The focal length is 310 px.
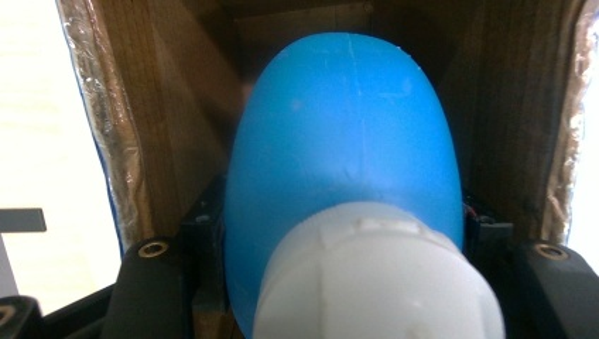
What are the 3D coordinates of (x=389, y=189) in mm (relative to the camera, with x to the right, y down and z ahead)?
(20, 5, 70)

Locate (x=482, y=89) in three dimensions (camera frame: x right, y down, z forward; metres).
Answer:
(0.053, -0.023, 0.089)

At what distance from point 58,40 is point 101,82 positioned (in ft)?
0.715

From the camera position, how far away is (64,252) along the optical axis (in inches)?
10.45

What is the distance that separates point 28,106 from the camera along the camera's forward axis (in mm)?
237

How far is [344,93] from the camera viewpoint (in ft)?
0.240

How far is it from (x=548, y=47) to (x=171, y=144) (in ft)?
0.300

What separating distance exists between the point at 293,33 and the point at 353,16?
0.043 meters

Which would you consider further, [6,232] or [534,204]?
[6,232]

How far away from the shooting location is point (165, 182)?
0.243 ft

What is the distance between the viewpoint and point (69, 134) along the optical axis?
239 mm

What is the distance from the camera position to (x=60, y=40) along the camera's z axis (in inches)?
8.55

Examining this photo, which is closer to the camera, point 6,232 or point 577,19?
point 577,19

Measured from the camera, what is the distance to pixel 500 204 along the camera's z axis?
7.4 centimetres

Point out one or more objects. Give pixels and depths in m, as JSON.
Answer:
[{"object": "blue bottle", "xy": [346, 163], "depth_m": 0.070}]

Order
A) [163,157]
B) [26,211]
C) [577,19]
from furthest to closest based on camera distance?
1. [26,211]
2. [163,157]
3. [577,19]

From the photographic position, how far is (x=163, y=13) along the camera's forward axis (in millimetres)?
91
